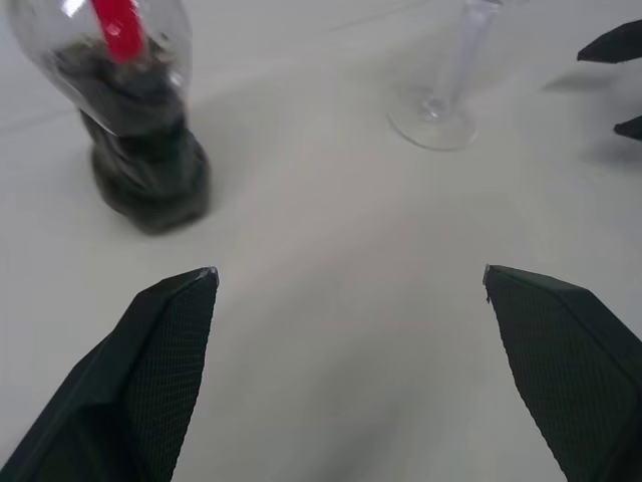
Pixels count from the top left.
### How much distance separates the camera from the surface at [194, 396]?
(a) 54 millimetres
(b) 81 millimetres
(b)

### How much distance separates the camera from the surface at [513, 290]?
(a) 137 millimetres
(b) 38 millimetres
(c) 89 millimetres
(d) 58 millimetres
(c)

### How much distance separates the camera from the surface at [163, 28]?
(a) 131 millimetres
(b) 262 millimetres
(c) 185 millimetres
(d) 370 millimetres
(a)

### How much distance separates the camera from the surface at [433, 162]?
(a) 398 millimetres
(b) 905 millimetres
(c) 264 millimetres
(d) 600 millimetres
(c)

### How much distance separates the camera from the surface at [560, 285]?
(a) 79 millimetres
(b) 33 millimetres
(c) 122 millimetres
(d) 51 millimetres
(a)

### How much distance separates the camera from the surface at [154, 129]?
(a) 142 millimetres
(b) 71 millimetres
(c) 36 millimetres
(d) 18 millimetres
(a)

